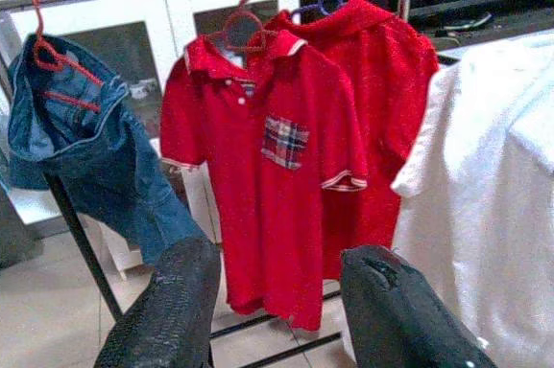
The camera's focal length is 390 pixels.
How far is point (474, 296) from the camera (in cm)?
39.9
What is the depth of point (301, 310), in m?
0.904
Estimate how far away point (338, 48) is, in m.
0.682
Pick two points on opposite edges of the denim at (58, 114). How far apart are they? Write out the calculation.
True size ≈ 35.4 cm
Endpoints: (24, 46), (120, 234)
Size in pixels = √((120 - 24)² + (234 - 46)²) = 211 px
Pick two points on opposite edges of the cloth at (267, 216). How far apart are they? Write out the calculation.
True size ≈ 55.4 cm
Endpoints: (256, 55), (275, 314)
Size in pixels = √((275 - 256)² + (314 - 55)²) = 260 px
